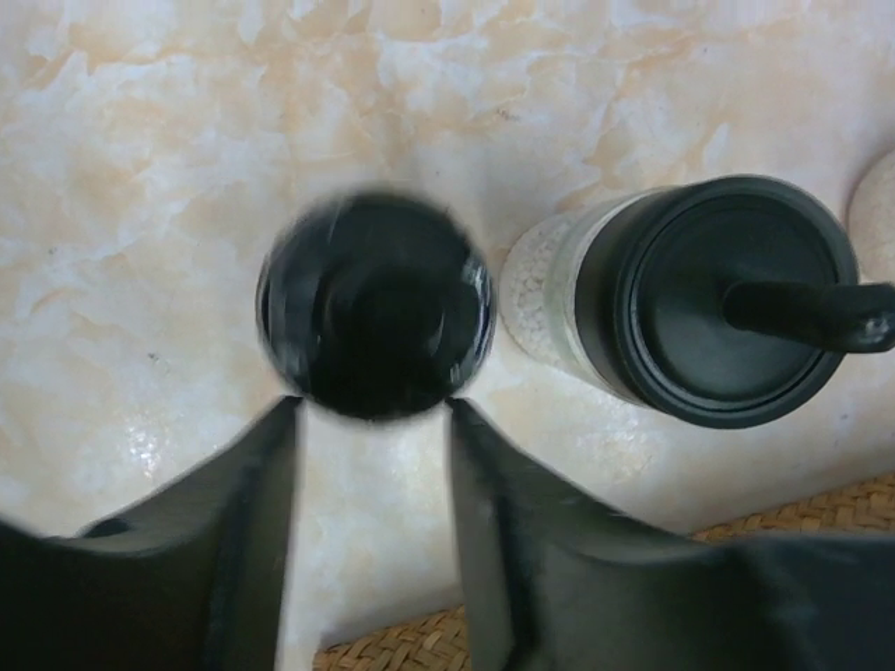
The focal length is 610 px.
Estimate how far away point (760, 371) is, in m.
0.145
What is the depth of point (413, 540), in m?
0.262
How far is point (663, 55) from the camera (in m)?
0.244
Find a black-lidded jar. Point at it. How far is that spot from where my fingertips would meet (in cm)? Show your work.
Where the fingertips would meet: at (373, 414), depth ≈ 14.9 cm
Black-lidded jar: at (683, 292), depth ≈ 14.2 cm
Forward = object depth - fingertip depth = 14.2 - 14.9 = -0.7 cm
Right of the fingertips ≈ 7.3 cm
Down from the fingertips ≈ -2.9 cm
Straight-line distance = √(forward² + right² + down²) = √((-0.7)² + 7.3² + (-2.9)²) = 7.9 cm
